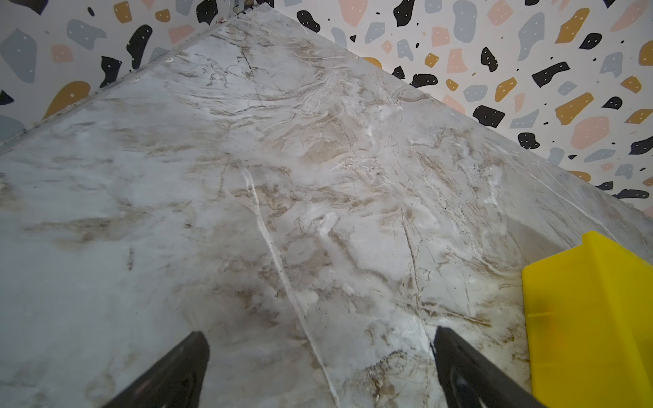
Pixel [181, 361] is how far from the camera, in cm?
~7.6 cm
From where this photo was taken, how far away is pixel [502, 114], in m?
~0.452 m
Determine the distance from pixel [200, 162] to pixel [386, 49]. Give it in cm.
~39.6 cm
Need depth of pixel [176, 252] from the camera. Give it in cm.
~17.5 cm
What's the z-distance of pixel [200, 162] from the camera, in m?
~0.218 m
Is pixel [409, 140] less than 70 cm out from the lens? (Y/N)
Y
